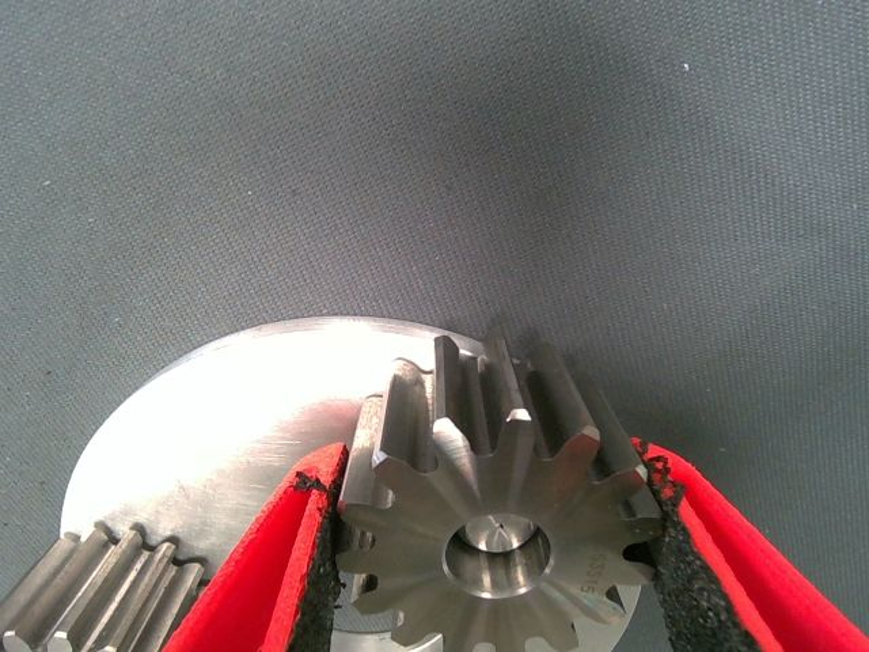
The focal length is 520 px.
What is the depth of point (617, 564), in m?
0.080
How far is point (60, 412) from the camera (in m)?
0.109
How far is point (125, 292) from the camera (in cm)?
10.0
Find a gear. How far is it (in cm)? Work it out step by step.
Position in the image: (496, 567)
Endpoints: (342, 494), (649, 494)
Apparent size = 649 - 342 = 307 px
True size ≈ 4.6 cm
Distance from the camera = focal length × true size / apparent size = 520 × 4.6 / 307 = 7.8 cm
